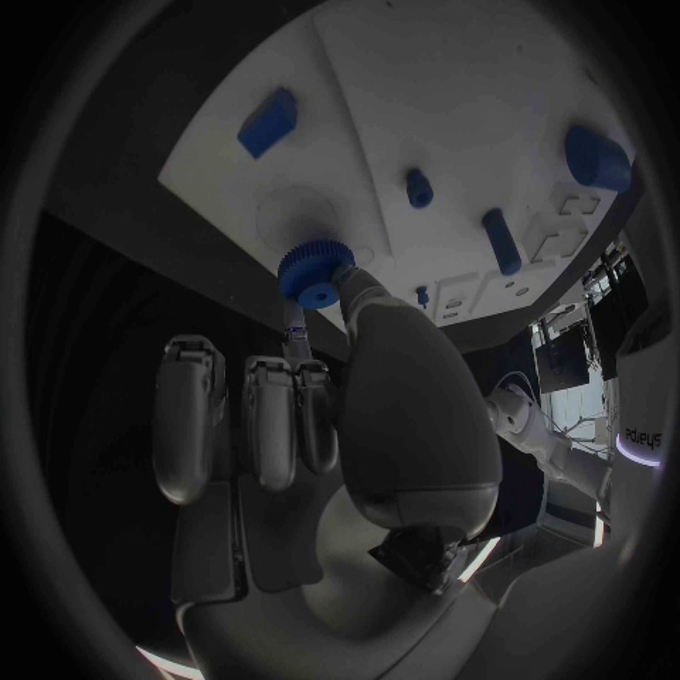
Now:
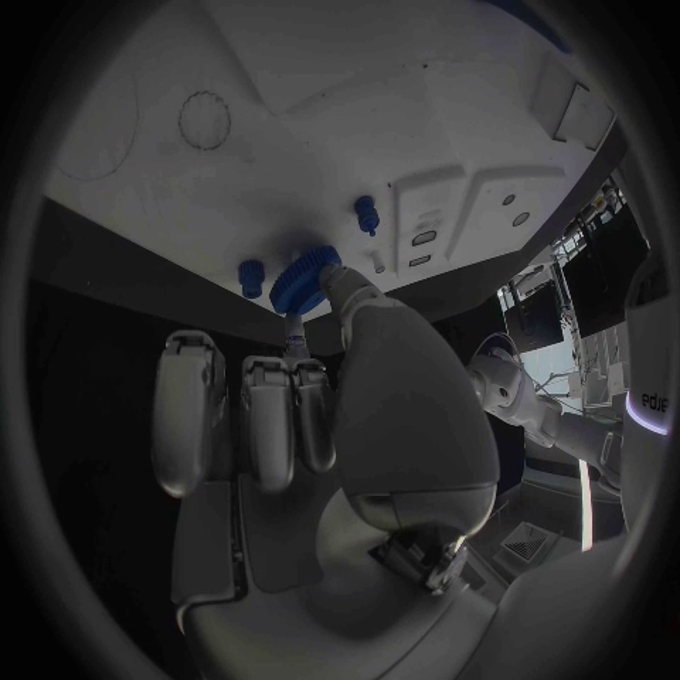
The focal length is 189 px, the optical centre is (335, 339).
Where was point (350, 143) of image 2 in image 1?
[420, 267]
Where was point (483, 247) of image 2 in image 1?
[497, 306]
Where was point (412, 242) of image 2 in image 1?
[446, 307]
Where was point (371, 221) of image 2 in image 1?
[425, 301]
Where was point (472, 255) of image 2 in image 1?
[489, 311]
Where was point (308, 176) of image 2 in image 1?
[397, 277]
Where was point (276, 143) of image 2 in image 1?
[388, 265]
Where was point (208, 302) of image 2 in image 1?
[309, 324]
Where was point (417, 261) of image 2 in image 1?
[448, 315]
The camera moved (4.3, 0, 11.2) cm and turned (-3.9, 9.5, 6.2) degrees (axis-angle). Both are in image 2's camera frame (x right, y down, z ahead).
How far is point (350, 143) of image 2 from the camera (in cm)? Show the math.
Same point in image 1: (420, 267)
Lens distortion: too large to triangulate
Depth ≈ 7.8 cm
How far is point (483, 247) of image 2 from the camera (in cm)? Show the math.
Same point in image 1: (497, 306)
Lens distortion: too large to triangulate
Depth ≈ 18.4 cm
